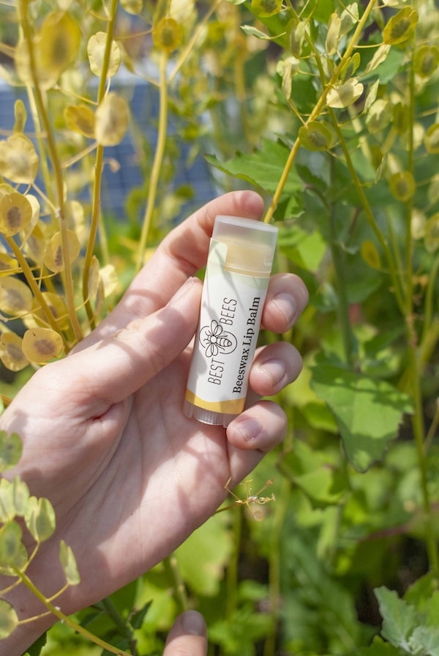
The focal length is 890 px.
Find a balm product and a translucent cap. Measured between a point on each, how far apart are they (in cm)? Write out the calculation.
Balm product: at (229, 318), depth ≈ 30.2 cm
Translucent cap: at (246, 244), depth ≈ 29.7 cm
Gap across the image ≈ 2.6 cm
Depth gap = 30.2 - 29.7 = 0.5 cm
Straight-line distance = √(gap across the image² + depth gap²) = √(2.6² + 0.5²) = 2.6 cm
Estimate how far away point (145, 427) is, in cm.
34.9
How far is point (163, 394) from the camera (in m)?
0.355
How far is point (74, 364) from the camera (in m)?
0.296
